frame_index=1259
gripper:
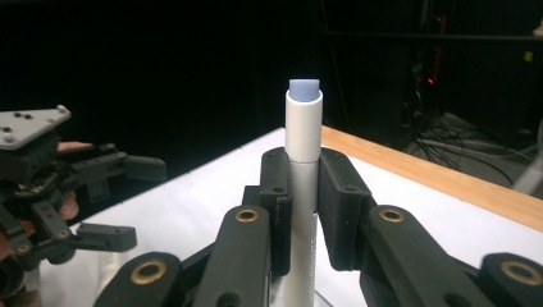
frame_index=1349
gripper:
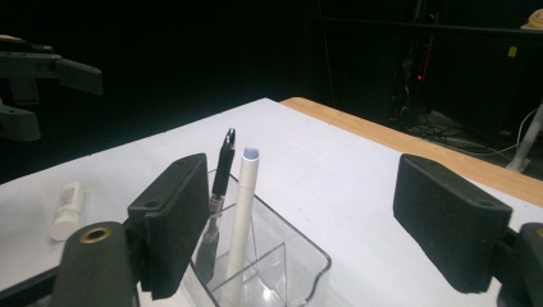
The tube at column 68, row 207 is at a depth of 12.6 inches.
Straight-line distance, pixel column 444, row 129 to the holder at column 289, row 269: 83.8 inches.
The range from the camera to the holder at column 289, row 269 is 7.7 inches.
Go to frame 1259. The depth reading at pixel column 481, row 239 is 13.3 inches.
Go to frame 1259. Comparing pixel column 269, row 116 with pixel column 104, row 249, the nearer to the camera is pixel column 104, row 249.
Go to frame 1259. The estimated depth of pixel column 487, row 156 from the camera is 66.8 inches.
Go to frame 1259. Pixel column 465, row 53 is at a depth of 64.9 inches.
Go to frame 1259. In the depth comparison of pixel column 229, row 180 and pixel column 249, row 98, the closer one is pixel column 229, row 180.
